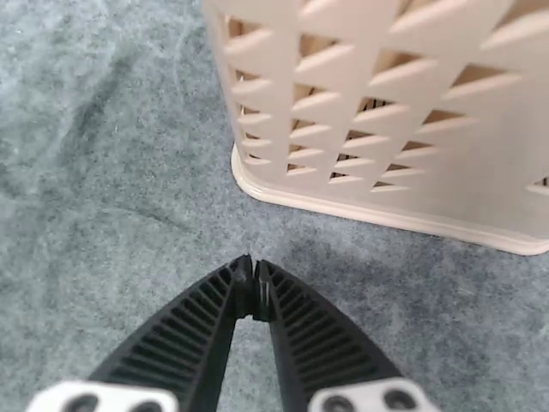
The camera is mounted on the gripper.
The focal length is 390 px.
Prompt: Can you tell how much farther the camera is from the point at <363, 184> than from the basket wall at <386, 128>? Use m. Format: JSON
Response: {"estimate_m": 0.039}

Prompt: Can you tell how much farther the camera is from the point at <136, 158> than from the point at <282, 337>? Use m. Format: JSON
Response: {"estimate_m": 0.076}

Prompt: distance from camera to the point at <491, 285>? Use m. Format: JSON
Response: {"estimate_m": 0.156}

Prompt: distance camera the point at <237, 215>
Use m. Format: JSON
Response: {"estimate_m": 0.163}

Prompt: distance from camera to the point at <313, 227>? Use m. Format: JSON
Response: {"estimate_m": 0.162}

Prompt: Compute the depth of the point at <52, 282> in camera coordinates. Use m. Format: JSON
Response: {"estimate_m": 0.154}

